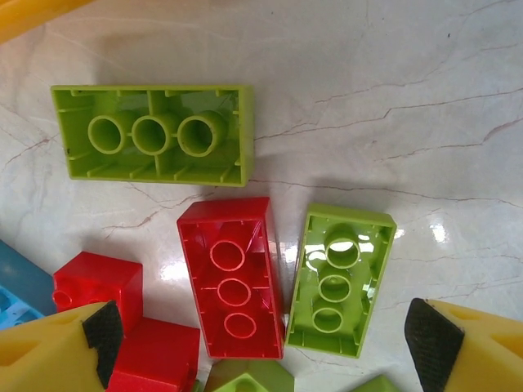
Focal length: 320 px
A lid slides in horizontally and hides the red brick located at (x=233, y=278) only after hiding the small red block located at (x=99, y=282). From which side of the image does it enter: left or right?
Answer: left
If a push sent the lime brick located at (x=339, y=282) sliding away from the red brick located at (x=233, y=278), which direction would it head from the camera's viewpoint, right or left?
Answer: right
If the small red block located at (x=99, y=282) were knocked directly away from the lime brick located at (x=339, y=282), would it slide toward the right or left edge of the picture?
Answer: left
